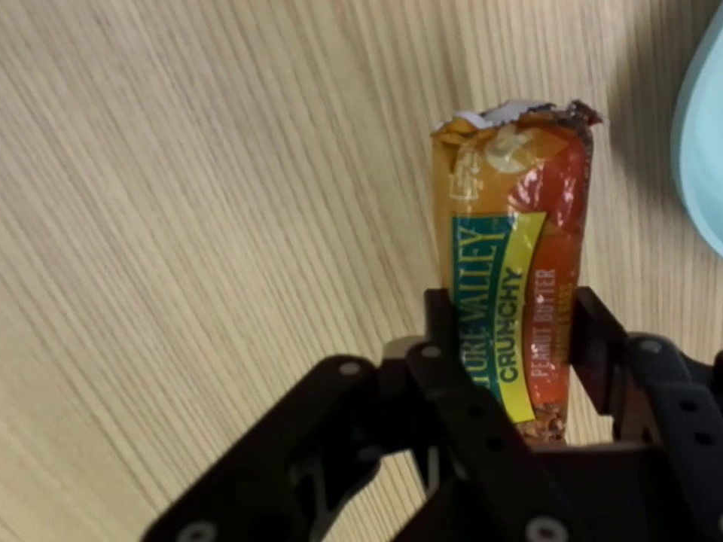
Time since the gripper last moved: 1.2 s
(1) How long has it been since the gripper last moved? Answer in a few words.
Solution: 1.2 s
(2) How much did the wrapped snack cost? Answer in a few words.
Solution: Can't tell from the photo.
(3) distance camera point (158,204)
No need to be exact. Spell it out.
Solution: Twenty-two centimetres
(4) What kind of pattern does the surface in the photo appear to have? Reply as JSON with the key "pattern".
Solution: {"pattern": "wood grain"}
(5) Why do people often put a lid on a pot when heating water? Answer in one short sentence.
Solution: A lid keeps heat in, so the water boils faster.
(6) What's the depth to the bar near (510,203)? No need to be exact. Spell it out.
Solution: Thirteen centimetres
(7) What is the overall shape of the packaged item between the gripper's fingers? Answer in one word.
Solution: Rectangular
